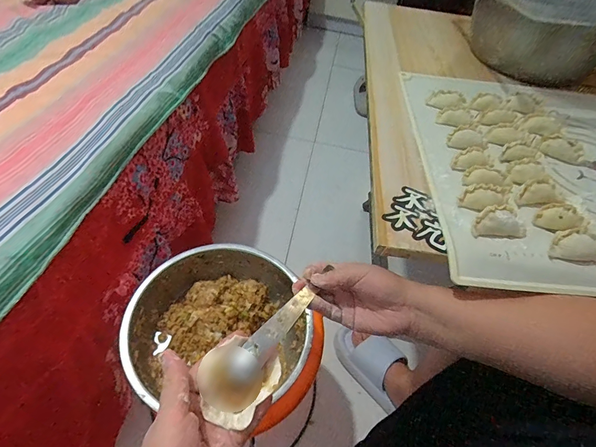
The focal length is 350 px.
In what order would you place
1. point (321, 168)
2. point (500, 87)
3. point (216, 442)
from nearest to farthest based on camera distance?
point (216, 442) < point (500, 87) < point (321, 168)

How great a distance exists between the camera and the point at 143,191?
0.566 meters

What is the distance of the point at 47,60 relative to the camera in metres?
0.547

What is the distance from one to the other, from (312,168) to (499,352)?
3.020 ft

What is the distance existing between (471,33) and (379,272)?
0.617 metres

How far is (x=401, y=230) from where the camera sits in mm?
367

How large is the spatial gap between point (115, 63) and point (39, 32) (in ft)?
0.558

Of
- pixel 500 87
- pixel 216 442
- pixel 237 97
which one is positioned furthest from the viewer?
pixel 237 97

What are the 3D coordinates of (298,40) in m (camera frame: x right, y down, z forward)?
(0.001, -0.840, 1.596)

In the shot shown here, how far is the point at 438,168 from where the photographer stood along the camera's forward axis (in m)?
0.439

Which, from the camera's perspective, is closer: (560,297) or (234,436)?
(234,436)

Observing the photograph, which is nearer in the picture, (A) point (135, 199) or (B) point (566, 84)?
(A) point (135, 199)

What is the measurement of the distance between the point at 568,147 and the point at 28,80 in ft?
2.532

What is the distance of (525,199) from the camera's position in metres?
0.406

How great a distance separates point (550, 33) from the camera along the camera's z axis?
1.650 ft

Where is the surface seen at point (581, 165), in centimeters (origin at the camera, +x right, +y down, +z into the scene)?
(38.4, -7.8, 47.2)

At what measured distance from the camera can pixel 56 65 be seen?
54.4 centimetres

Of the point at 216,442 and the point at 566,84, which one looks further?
the point at 566,84

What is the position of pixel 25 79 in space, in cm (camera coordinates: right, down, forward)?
(-40.4, -21.3, 51.7)

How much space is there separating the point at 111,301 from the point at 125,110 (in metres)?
0.290

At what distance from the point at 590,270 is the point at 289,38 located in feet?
4.509

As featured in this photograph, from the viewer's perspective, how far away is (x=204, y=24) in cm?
72.8

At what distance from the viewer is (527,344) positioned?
336 millimetres
